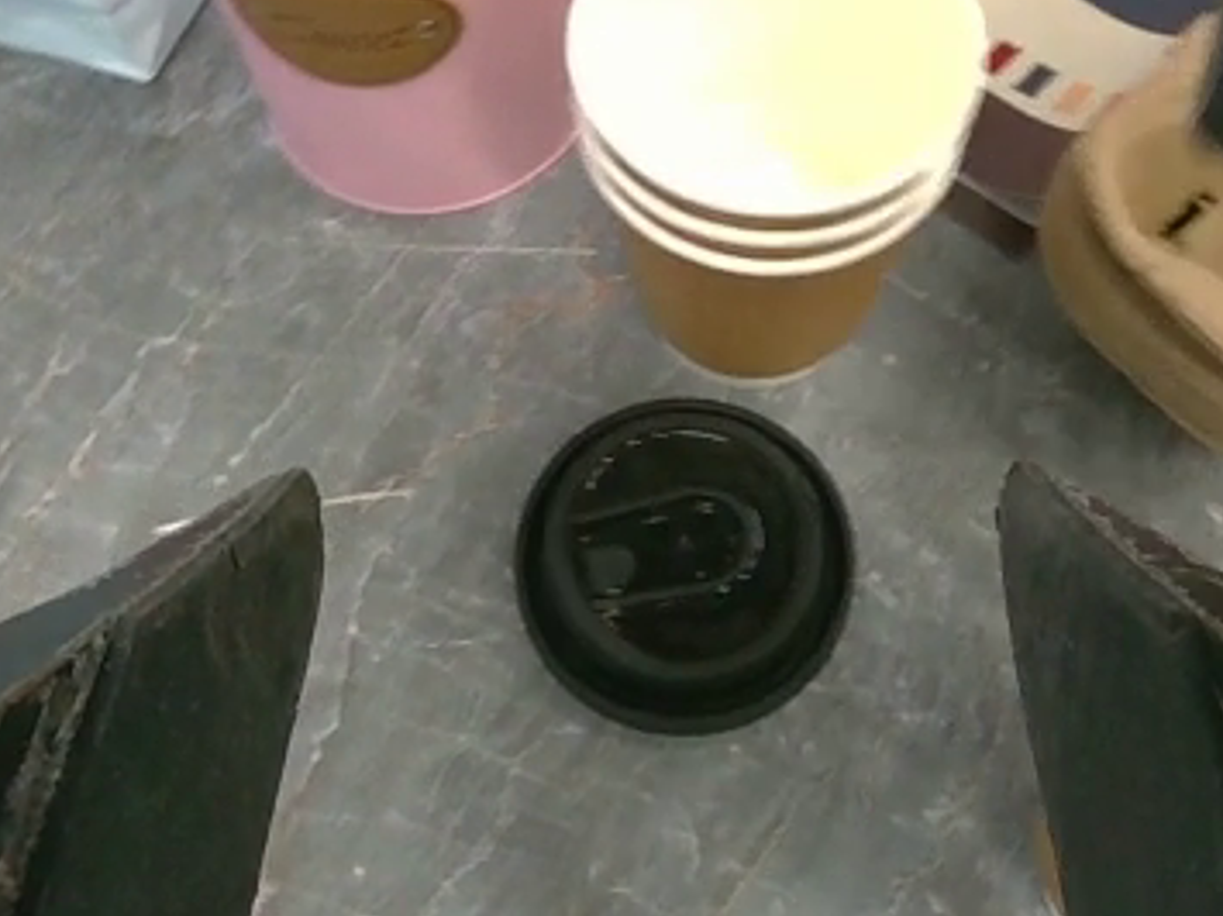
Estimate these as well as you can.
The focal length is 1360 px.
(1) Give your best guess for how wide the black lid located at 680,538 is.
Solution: Roughly 3.4 inches.
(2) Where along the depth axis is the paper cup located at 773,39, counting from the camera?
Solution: Roughly 12.5 inches.
